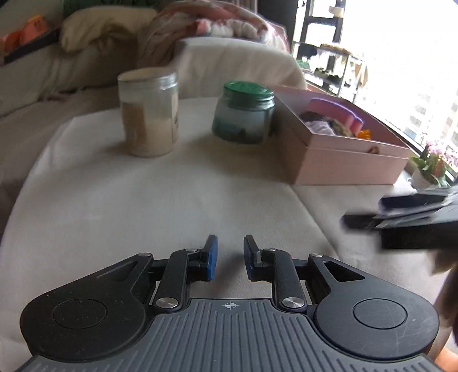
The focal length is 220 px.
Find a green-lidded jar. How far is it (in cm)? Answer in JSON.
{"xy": [244, 111], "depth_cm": 24.7}
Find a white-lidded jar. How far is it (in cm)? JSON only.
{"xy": [148, 92], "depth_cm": 20.5}
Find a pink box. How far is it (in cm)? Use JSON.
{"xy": [314, 158], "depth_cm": 22.1}
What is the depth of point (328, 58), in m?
2.093
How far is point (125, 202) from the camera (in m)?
0.197
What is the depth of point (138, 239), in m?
0.168
